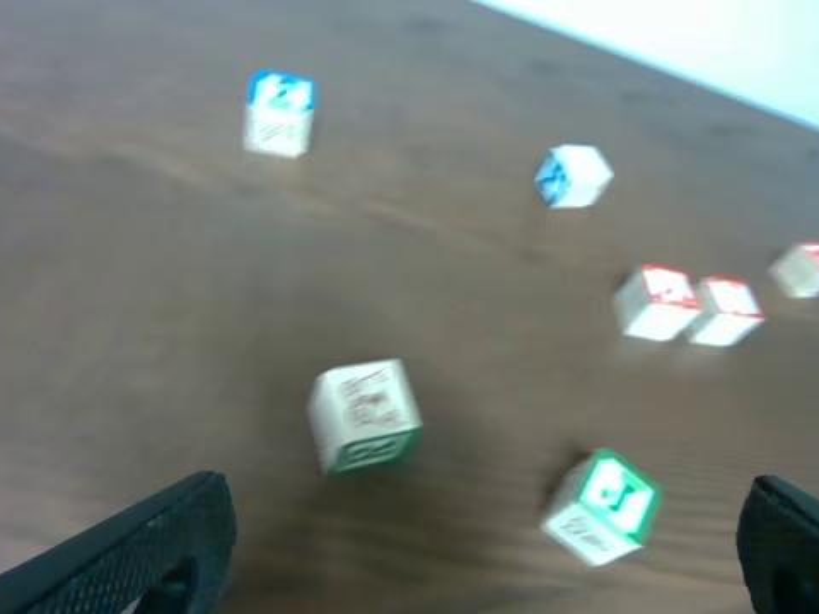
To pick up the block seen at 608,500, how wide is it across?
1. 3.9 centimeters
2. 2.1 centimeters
1

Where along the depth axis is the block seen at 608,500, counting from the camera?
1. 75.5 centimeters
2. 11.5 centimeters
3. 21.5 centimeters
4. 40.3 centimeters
3

